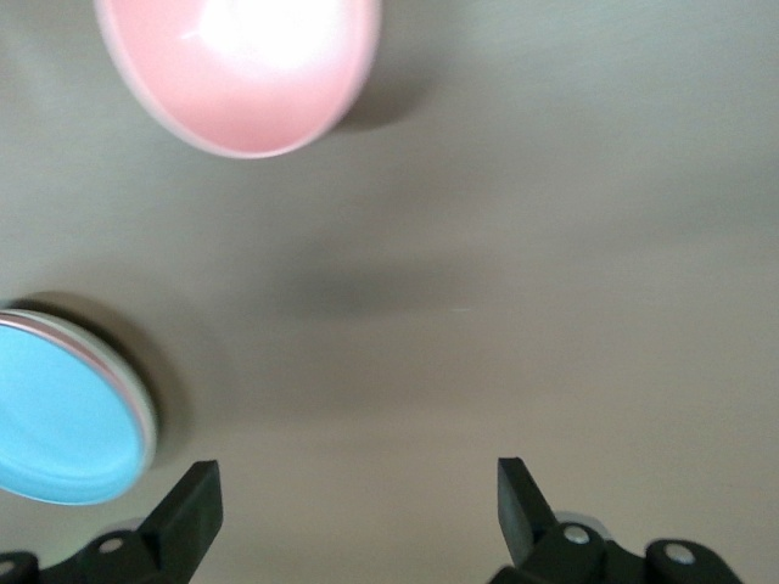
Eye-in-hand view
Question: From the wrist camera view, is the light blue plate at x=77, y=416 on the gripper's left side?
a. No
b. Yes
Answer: b. Yes

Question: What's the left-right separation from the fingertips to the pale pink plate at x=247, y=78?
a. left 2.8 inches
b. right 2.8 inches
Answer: a. left 2.8 inches

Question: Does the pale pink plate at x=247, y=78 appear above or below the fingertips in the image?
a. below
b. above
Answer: b. above

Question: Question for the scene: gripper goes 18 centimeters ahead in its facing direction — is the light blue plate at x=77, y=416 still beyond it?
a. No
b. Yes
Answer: b. Yes

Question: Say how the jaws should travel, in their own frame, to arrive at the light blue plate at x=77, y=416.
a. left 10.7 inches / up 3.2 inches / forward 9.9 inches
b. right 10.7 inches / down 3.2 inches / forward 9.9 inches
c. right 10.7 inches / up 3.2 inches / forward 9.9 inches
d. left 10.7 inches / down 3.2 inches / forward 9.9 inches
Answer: d. left 10.7 inches / down 3.2 inches / forward 9.9 inches

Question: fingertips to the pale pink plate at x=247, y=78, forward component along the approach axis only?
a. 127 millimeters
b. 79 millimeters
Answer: a. 127 millimeters

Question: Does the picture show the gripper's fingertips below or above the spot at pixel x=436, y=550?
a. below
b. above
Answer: b. above

